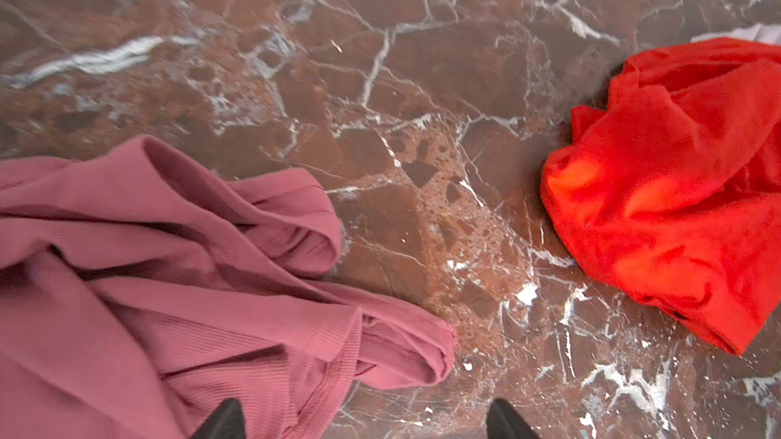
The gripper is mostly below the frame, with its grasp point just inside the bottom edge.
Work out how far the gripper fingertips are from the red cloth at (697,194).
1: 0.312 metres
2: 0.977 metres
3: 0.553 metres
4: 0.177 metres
1: 0.312 metres
